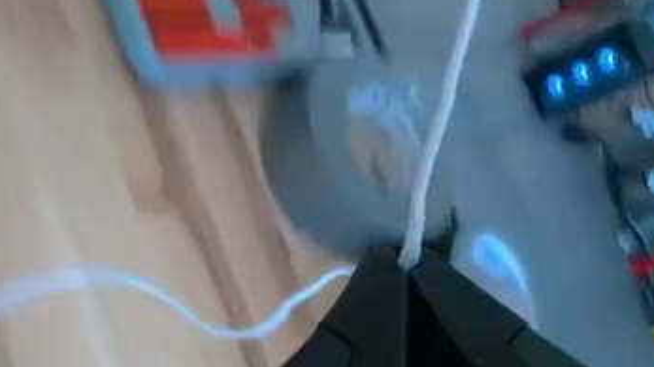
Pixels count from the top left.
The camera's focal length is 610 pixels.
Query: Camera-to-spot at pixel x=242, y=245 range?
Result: Looks like 34 centimetres.
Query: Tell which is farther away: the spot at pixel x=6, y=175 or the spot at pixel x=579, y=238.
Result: It's the spot at pixel x=579, y=238.
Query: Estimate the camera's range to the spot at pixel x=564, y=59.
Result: Roughly 257 centimetres.
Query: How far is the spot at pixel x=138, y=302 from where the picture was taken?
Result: Estimated at 29 centimetres.
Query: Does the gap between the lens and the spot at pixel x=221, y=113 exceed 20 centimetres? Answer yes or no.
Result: yes
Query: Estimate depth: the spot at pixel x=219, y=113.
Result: 36 centimetres or so.
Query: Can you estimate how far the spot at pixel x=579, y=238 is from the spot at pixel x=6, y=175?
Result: approx 244 centimetres
